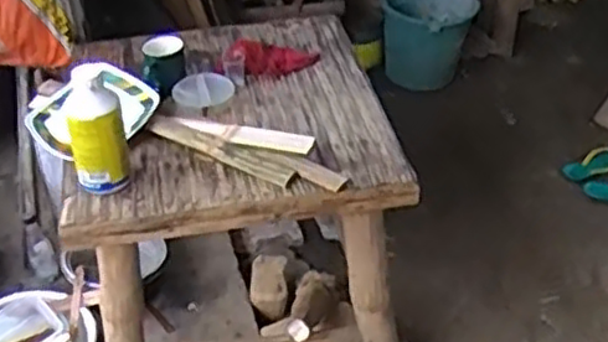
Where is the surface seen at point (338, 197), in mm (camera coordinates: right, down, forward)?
(59, 47, 1441)

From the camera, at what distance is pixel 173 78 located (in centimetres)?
170.8

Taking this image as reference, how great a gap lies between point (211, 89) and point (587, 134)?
4.994 feet

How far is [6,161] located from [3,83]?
13.79 inches

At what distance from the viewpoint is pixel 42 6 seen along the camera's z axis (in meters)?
1.906

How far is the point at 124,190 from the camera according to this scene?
1421mm

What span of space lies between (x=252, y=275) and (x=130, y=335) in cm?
49.6

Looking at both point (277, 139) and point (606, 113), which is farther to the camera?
point (606, 113)

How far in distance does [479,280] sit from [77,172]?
1144 mm

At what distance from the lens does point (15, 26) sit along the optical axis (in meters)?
1.908

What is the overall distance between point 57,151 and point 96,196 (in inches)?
9.88

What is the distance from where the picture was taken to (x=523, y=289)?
211.1 centimetres

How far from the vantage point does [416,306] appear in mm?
2016

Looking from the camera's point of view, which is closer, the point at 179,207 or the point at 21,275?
the point at 179,207

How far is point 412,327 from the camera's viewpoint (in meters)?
1.968

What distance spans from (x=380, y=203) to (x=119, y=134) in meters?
0.478

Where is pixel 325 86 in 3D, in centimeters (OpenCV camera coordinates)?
(4.5, -18.0, 175.0)

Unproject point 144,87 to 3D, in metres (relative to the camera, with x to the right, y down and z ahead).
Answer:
(-0.328, -0.172, 1.666)

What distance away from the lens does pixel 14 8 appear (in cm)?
187.9

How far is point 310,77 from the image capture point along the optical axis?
5.860ft

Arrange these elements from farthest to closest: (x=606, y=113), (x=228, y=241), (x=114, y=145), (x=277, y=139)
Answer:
(x=606, y=113) > (x=228, y=241) > (x=277, y=139) > (x=114, y=145)

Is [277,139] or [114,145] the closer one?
[114,145]

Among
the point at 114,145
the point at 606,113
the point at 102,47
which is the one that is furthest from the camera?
the point at 606,113
